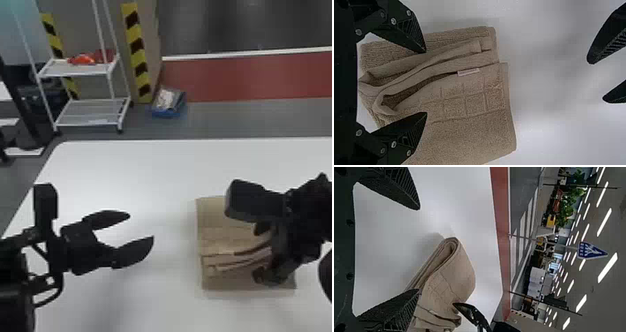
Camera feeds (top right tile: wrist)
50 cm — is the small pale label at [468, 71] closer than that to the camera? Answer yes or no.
yes
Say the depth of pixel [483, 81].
21.1 cm
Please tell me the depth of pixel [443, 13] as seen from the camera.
20.4 cm
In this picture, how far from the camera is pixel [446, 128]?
21.1 cm
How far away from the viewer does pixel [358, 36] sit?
9.9 cm
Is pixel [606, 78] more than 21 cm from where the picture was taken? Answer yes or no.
yes
